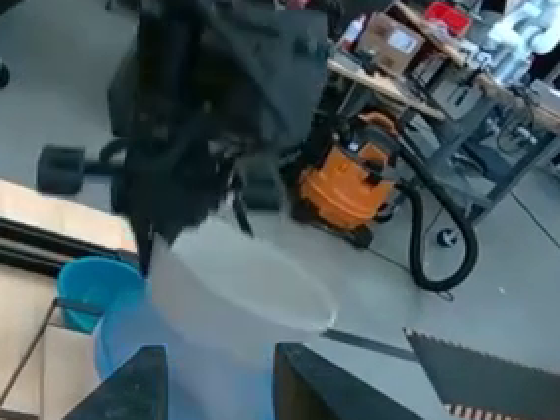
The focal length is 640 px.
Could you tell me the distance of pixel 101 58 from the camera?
381.6cm

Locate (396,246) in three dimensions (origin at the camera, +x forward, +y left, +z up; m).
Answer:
(3.882, -0.646, -0.219)

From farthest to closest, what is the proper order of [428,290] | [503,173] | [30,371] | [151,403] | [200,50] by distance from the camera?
[503,173] > [428,290] > [30,371] > [200,50] > [151,403]

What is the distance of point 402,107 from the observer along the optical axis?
147.40 inches

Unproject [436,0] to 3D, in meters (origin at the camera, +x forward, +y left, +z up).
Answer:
(4.352, -0.933, 1.289)

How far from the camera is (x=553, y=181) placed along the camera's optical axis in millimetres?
7089

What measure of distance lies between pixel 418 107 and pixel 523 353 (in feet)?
4.687

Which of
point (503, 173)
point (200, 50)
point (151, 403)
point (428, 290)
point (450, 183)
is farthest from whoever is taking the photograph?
point (503, 173)

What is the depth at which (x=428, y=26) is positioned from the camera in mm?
3923

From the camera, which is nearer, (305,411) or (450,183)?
(305,411)

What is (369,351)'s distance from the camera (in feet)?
9.352

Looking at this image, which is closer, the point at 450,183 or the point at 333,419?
the point at 333,419

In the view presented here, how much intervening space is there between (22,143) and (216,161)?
2.486 m

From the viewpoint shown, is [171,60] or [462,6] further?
[462,6]

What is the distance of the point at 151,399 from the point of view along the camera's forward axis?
80mm

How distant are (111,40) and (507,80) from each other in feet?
7.680

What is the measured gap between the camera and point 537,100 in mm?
3813

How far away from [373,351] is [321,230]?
2.869 ft

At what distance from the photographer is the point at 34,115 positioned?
2.887 m

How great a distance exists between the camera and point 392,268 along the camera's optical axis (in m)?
3.647

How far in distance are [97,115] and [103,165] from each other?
2931 mm

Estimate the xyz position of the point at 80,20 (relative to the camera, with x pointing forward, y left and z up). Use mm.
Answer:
(4119, 1311, 1241)

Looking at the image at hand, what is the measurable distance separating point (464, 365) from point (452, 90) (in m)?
1.528
